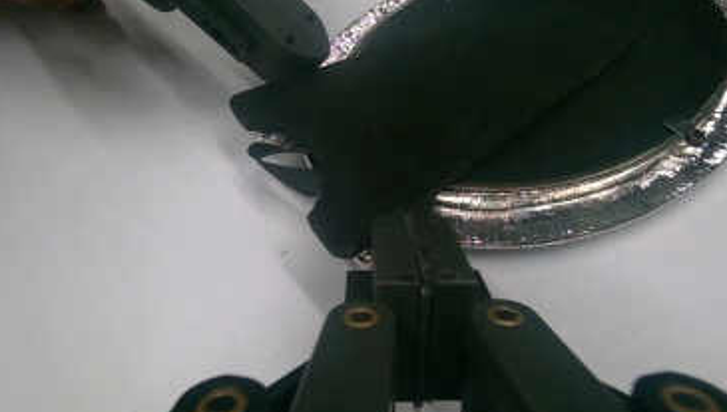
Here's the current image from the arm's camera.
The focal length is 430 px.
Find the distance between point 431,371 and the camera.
Its depth is about 2.9 inches.
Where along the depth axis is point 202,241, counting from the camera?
I'd estimate 4.9 inches.
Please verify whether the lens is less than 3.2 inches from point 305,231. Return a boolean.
false
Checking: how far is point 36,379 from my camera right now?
Around 4.0 inches.
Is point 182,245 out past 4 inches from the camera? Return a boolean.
true
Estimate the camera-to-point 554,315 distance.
4.3 inches.
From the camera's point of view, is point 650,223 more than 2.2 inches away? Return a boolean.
true
